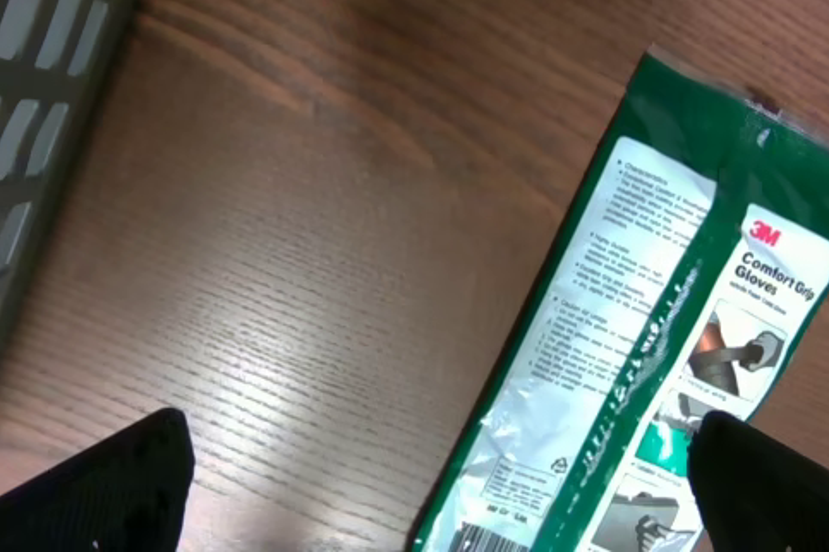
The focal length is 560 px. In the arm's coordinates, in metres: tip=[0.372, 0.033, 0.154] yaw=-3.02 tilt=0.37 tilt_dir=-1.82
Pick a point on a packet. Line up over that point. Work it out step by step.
Packet: at (720, 215)
Going straight down, the gripper lands at: (384, 279)
Gap right in the image ~ 0.156 m
Gap up in the image ~ 0.030 m
Image right, in the arm's axes = (cos(yaw), sin(yaw)) = (cos(-3.02), sin(-3.02)) = (-0.993, -0.121)
Image up, in the arm's axes = (-sin(yaw), cos(yaw)) = (0.121, -0.993)
Move = gap right * image right + gap up * image up = 0.156 * (-0.993, -0.121) + 0.030 * (0.121, -0.993) = (-0.151, -0.049) m
Target = tip + move = (0.372, 0.033) + (-0.151, -0.049) = (0.221, -0.016) m
Distance to move = sqrt((-0.151)**2 + (-0.049)**2) = 0.159 m
Lined up before the move (within 0.02 m)? 0.159 >= 0.02, so no
